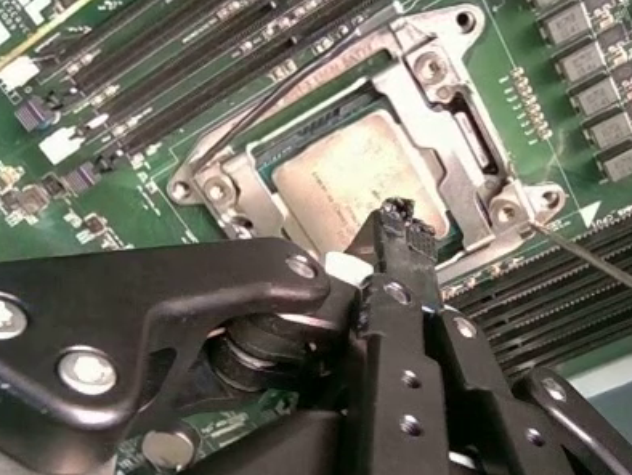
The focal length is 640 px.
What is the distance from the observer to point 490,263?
0.194 metres

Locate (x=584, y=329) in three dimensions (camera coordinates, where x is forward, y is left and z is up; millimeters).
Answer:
(199, -87, -30)

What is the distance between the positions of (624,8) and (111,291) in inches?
5.72

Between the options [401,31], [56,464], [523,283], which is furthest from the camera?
[523,283]

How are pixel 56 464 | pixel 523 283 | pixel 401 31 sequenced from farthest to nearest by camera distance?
pixel 523 283 > pixel 401 31 > pixel 56 464

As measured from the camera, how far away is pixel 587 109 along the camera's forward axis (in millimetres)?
166

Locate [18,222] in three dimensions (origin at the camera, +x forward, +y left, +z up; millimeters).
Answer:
(209, 96, 5)

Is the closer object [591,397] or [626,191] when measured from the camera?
[626,191]

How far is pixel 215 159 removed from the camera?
188mm

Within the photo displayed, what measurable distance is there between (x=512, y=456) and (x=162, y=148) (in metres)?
0.141

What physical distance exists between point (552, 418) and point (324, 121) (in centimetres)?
10.5

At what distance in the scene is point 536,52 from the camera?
0.168m

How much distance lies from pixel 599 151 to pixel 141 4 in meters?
0.130

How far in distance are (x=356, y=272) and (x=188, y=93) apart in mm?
82

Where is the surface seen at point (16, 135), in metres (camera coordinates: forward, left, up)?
(0.196, 0.089, 0.030)

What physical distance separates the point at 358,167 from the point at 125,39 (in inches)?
2.81

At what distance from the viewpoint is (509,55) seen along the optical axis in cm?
16.9

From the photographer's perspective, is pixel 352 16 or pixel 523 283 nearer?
pixel 352 16

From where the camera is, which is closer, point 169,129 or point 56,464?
point 56,464

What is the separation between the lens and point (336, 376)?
0.107 m

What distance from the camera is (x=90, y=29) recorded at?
178 millimetres

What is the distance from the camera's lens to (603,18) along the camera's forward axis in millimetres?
163

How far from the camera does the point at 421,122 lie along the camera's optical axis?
0.172 meters
